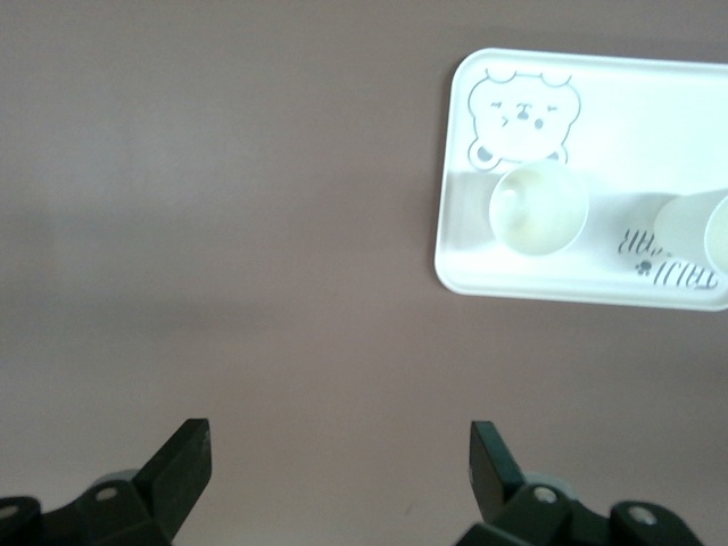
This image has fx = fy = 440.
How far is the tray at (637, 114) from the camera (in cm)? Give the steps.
Real span ≈ 22.6 cm
Edge pixels: (579, 302), (596, 57)
Apparent span = √((596 − 579)² + (302 − 57)²) = 246 px
Depth = focal length × real span / apparent span = 440 × 22.6 / 246 = 40.4 cm
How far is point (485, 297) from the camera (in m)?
0.44
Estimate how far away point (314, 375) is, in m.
0.46
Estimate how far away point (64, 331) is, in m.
0.46
